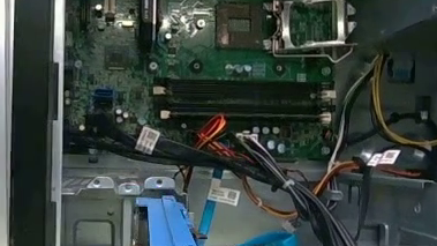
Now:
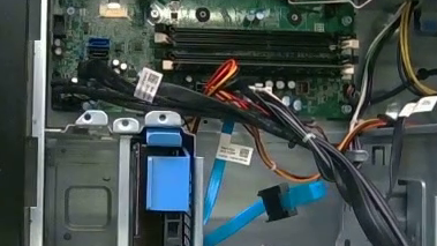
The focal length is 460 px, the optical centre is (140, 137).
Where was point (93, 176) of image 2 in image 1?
[99, 210]
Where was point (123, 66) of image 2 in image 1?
[126, 114]
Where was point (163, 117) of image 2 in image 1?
[159, 182]
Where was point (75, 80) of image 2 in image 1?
[82, 127]
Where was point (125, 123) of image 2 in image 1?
[128, 187]
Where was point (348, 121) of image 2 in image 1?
[327, 162]
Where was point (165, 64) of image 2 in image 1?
[163, 113]
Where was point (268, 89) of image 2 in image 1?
[254, 136]
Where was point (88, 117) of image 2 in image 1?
[97, 182]
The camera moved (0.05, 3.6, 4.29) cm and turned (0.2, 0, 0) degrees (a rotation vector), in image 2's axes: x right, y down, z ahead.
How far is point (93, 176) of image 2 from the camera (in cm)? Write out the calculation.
Match in image 1: (99, 210)
Lens distortion: small
With the camera's turn undone = (99, 210) rotated by (-0.2, 0, 0) degrees = (99, 212)
Shift in y = 212 − 176 = 36 px
Pixels from centre = 212 − 137 = 75 px
Depth = (focal length × move down − pixels from centre × move ahead) / shift = (460 × 3.6 − 75 × 4.29) / 36 = (1656 − 321.75) / 36 = 1334.25 / 36 = 37.1 cm
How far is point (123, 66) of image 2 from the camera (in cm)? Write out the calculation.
Match in image 1: (126, 114)
Lens distortion: small
With the camera's turn undone = (126, 114) rotated by (-0.2, 0, 0) degrees = (126, 116)
Shift in y = 116 − 66 = 50 px
Pixels from centre = 116 − 137 = -21 px
Depth = (focal length × move down − pixels from centre × move ahead) / shift = (460 × 3.6 − (-21) × 4.29) / 50 = (1656 − (-90.09)) / 50 = 1746.09 / 50 = 34.9 cm
